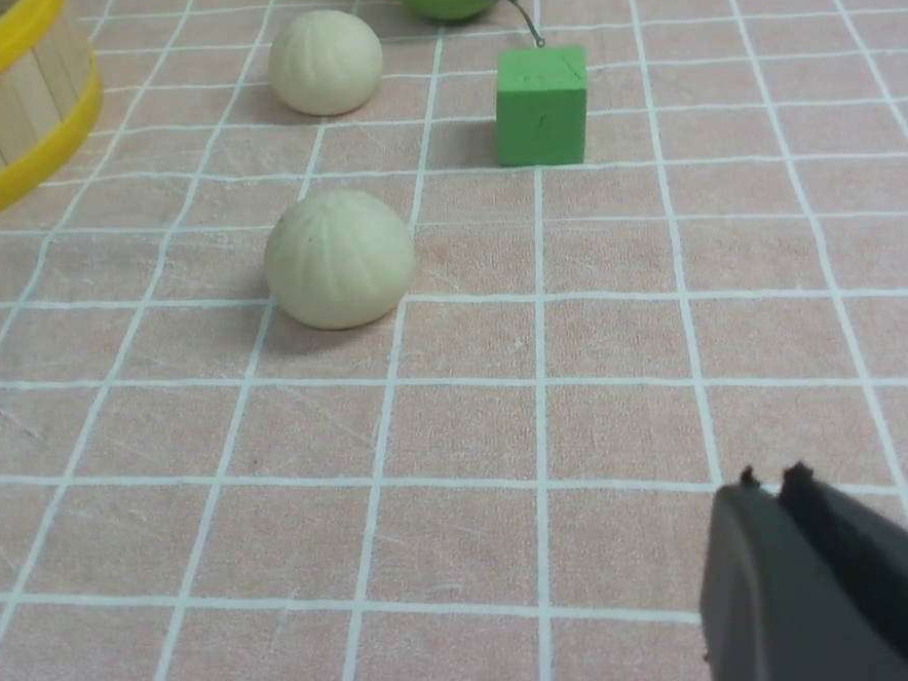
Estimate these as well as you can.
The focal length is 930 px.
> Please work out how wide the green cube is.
The green cube is roughly 36 millimetres across.
